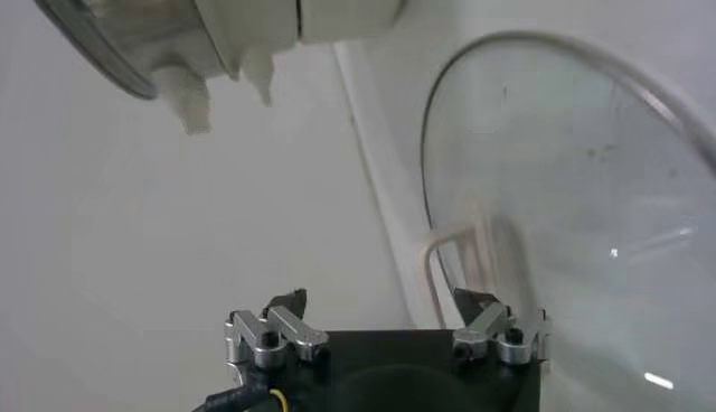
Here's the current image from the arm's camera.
Input: camera to the lid near (583,212) distance pls
Report lengths in meters.
Output: 0.180 m
Input: Say whether point (621,271) sits closer to the lens than point (686,181) does.
Output: Nope
Input: Hey, which is nearer the camera, point (260,41) or point (226,162)?
Output: Point (260,41)
Input: Checking: how far is point (688,180) from my camera right now in meters?
Output: 0.129 m
Input: Tell me if point (406,339) is beyond 0.3 m from the camera.
Output: Nope
